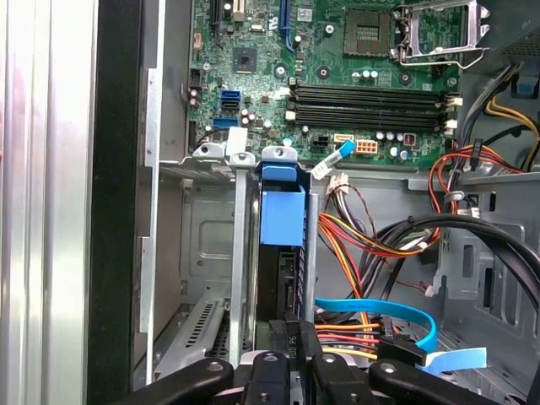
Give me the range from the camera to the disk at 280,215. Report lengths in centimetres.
The range from the camera to the disk at 280,215 is 16.5 cm.
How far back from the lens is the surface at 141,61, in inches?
In this image, the depth of the surface at 141,61 is roughly 5.8 in.
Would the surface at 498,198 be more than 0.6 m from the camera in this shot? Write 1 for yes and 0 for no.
0
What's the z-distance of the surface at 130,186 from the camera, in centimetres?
The surface at 130,186 is at a depth of 14.7 cm.
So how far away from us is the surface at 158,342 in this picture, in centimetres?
Along the camera's viewing axis, the surface at 158,342 is 22.1 cm out.
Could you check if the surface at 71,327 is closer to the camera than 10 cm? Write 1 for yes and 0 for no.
0
